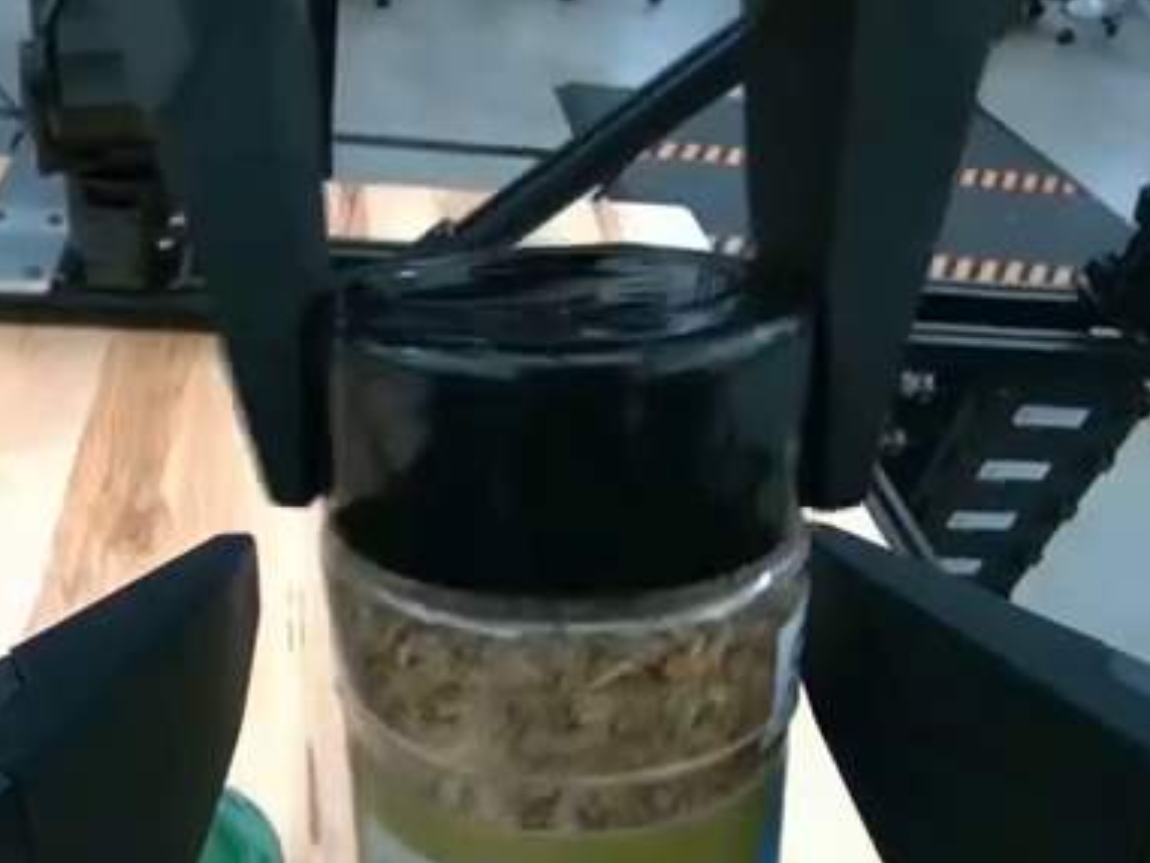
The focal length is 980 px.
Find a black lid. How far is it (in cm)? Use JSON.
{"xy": [568, 381], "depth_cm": 6.9}
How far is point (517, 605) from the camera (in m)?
0.075
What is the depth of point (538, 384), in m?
0.069
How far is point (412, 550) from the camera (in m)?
0.077
